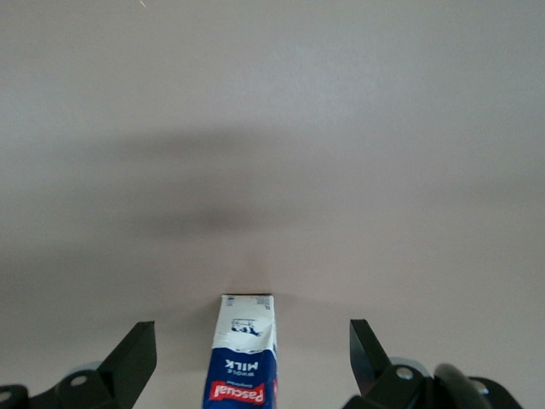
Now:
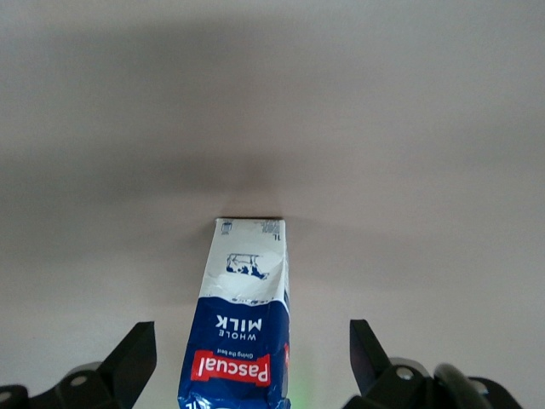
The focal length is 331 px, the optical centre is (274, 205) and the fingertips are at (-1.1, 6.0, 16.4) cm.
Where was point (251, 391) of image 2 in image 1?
[251, 407]
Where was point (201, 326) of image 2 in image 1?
[215, 366]
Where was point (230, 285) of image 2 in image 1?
[234, 339]
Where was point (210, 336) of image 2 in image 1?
[222, 372]
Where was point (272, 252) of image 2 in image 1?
[264, 317]
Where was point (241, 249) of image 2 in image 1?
[242, 315]
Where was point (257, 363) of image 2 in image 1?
[255, 390]
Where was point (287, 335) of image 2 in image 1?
[275, 374]
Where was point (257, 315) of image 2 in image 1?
[254, 360]
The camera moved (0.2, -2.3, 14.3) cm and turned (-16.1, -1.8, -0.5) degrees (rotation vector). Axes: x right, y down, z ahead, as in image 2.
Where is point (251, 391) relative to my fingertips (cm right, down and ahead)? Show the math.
Match in image 1: (251, 407)
Lens distortion: small
With the camera's turn undone = (251, 407) rotated by (16.1, 1.8, 0.5) degrees = (262, 295)
Parallax in y = 295 - 391 = -96 px
Pixels from centre = 295 - 205 = 90 px
Depth = (focal length × move down - pixels from centre × move ahead) / parallax = (331 × (-2.3) - 90 × 14.3) / (-96) = (-761.3 - 1287) / (-96) = -2048.3 / (-96) = 21.3 cm
Right of the camera = (x - centre x) × depth / focal length = (251 - 274) × 21.3 / 331 = -1.5 cm
Down from the camera = (y - centre y) × depth / focal length = (391 - 205) × 21.3 / 331 = 12.0 cm
Offset = (right, down, depth) - fingertips = (-1.5, 12.0, 21.3) - (-1.1, 6.0, 16.4) = (-0.4, 6.0, 4.9) cm
If I closed now, would that point be between the fingertips? no
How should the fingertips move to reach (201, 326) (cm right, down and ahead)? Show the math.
Match in image 1: (215, 366)
Lens distortion: small
With the camera's turn undone = (215, 366) rotated by (16.1, 1.8, 0.5) degrees = (229, 262)
Parallax in y = 262 - 326 = -64 px
Pixels from centre = 262 - 205 = 57 px
Depth = (focal length × move down - pixels from centre × move ahead) / parallax = (331 × (-2.3) - 57 × 14.3) / (-64) = (-761.3 - 815.1) / (-64) = -1576.4 / (-64) = 24.6 cm
Right of the camera = (x - centre x) × depth / focal length = (201 - 274) × 24.6 / 331 = -5.4 cm
Down from the camera = (y - centre y) × depth / focal length = (326 - 205) × 24.6 / 331 = 9.0 cm
Offset = (right, down, depth) - fingertips = (-5.4, 9.0, 24.6) - (-1.1, 6.0, 16.4) = (-4.3, 3.0, 8.2) cm
If I closed now, would that point be between the fingertips? no
